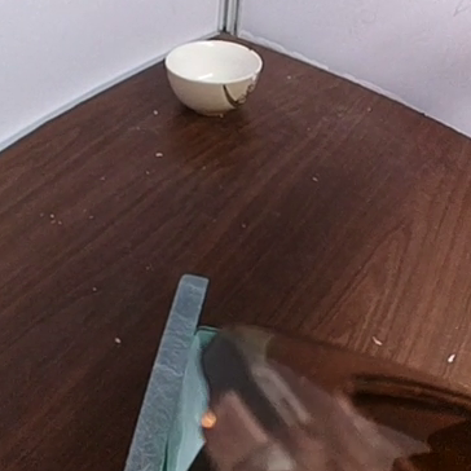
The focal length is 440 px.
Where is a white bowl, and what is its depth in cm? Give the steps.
Pixel: (206, 60)
Edges: (168, 77), (258, 77)
Size in the image = 258 - 168 = 90 px
Real size ≈ 10.3 cm
Distance = focal length · real size / size in the image = 440 · 10.3 / 90 = 50.4 cm
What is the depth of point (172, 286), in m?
0.356
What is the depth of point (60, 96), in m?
0.520
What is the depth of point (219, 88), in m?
0.468
